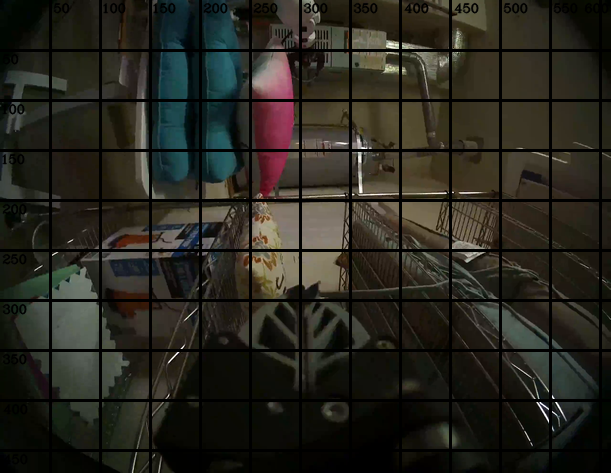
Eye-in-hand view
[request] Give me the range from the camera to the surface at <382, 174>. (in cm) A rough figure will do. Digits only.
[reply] 285
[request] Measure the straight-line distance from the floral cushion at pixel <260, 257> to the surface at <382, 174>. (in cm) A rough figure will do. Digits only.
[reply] 273
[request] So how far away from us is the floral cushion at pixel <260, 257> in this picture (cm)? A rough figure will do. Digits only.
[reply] 47
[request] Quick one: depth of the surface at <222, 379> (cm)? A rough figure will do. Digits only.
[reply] 6
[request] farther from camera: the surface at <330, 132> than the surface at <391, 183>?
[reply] No
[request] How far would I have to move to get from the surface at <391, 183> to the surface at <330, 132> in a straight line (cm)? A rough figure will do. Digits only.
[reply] 98
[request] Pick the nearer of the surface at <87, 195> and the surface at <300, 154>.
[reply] surface at <87, 195>
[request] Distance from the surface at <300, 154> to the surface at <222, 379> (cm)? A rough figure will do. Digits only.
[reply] 232
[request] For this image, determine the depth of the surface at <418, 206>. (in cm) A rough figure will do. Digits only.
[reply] 209
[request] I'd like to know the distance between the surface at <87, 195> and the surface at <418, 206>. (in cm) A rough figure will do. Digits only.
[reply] 246
